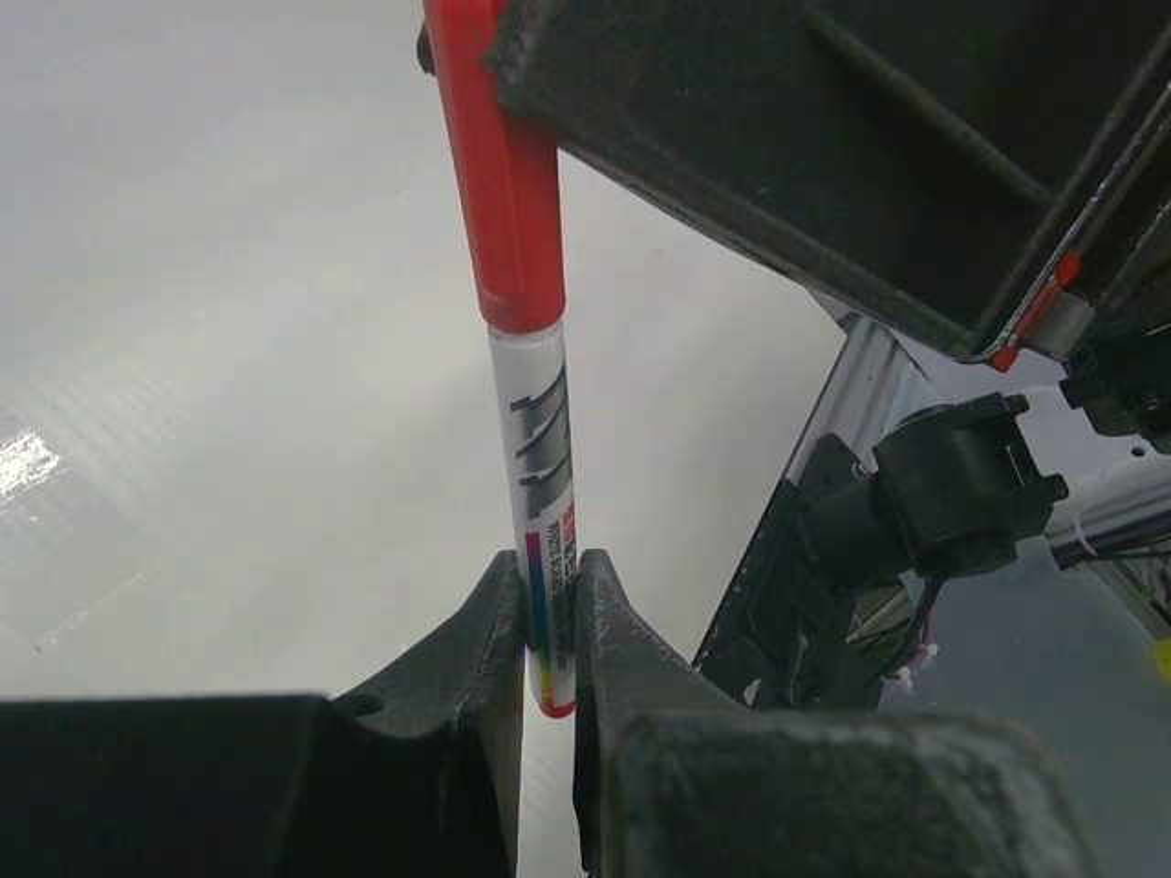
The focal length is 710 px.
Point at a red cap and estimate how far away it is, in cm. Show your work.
Location: (505, 160)
Endpoints: (456, 170), (554, 151)
Size in pixels = √((554 − 456)² + (170 − 151)²) = 100 px
Real size ≈ 1.0 cm
Depth = focal length × real size ÷ size in pixels = 710 × 1.0 ÷ 100 = 7.1 cm
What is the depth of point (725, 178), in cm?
7.7
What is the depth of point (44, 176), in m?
0.295
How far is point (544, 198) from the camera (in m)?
0.076
